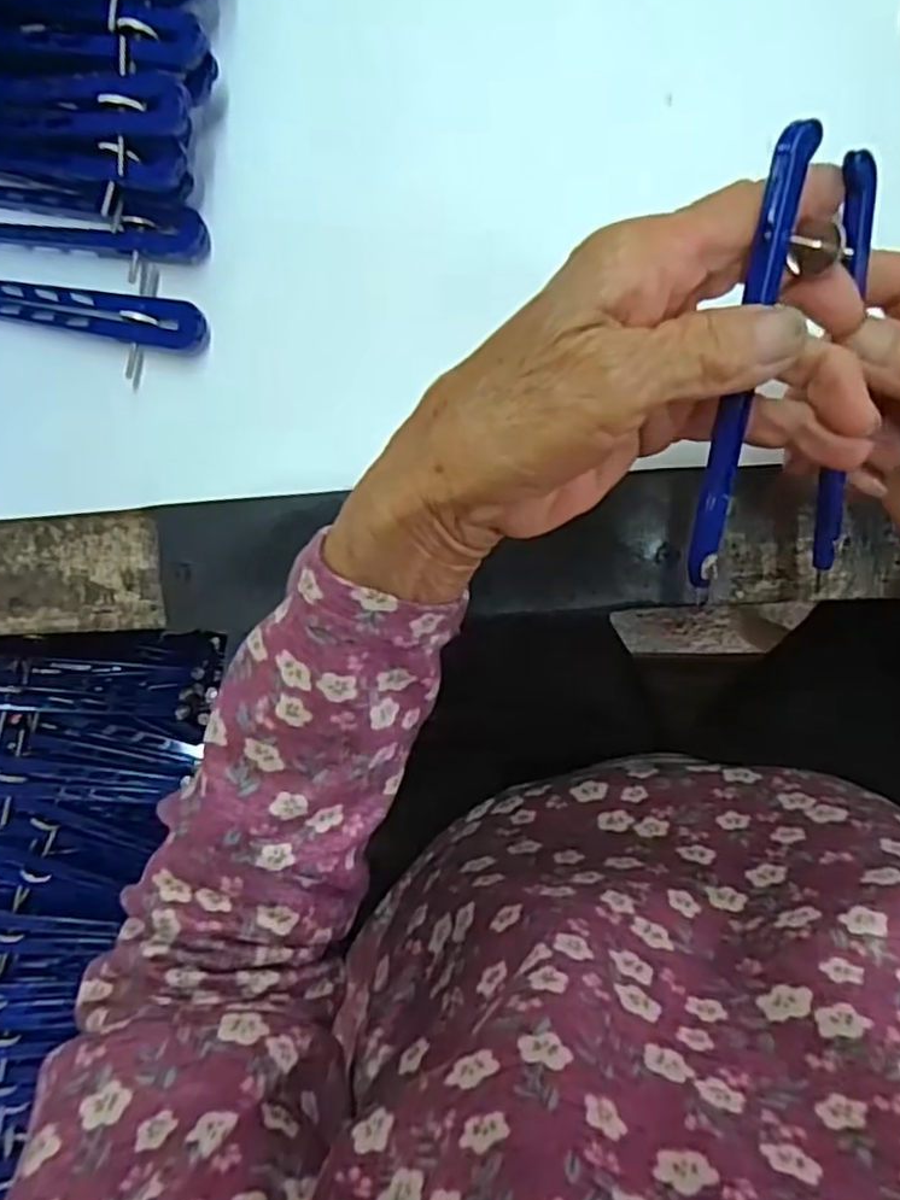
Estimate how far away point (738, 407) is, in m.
0.199
